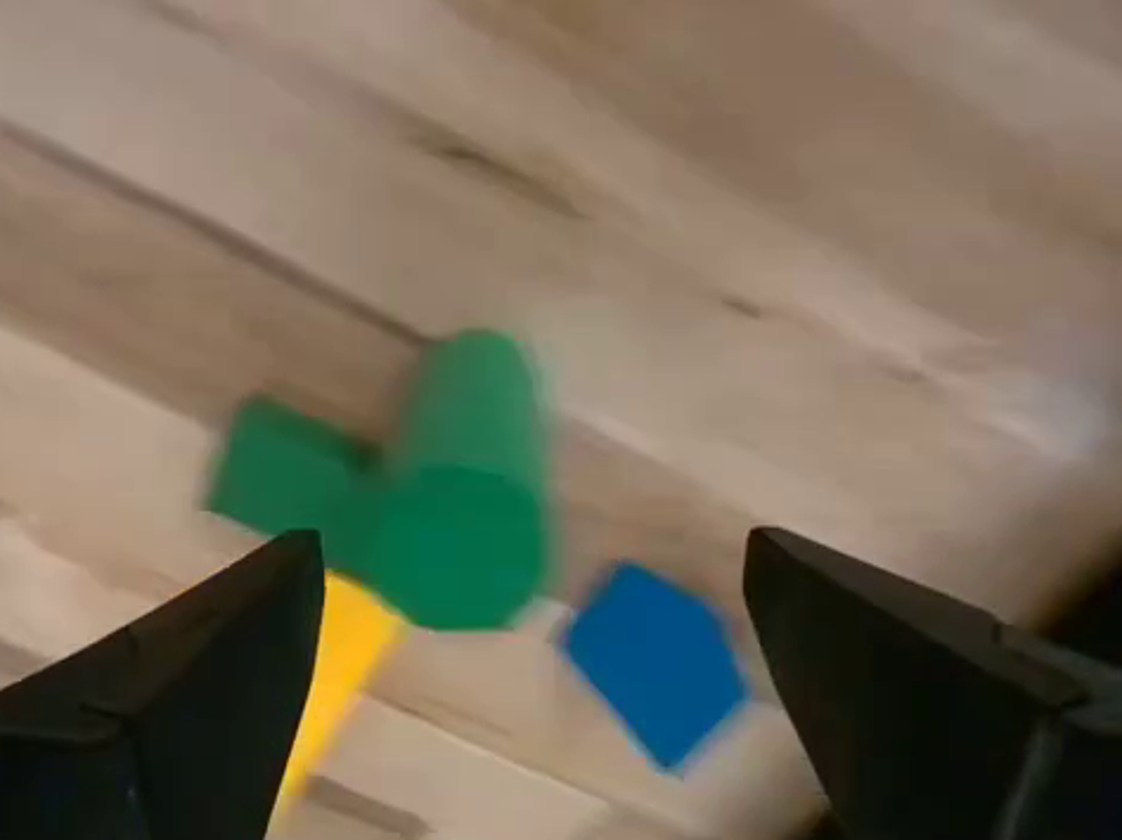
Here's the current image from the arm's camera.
### What width must the gripper clear to close on the blue block at x=642, y=642? Answer in a sentence.
The blue block at x=642, y=642 is approximately 0.038 meters in width.

### How distant is the yellow block at x=358, y=623 from the blue block at x=642, y=642? Answer in a sentence.
The distance from the blue block at x=642, y=642 to the yellow block at x=358, y=623 is 0.066 meters.

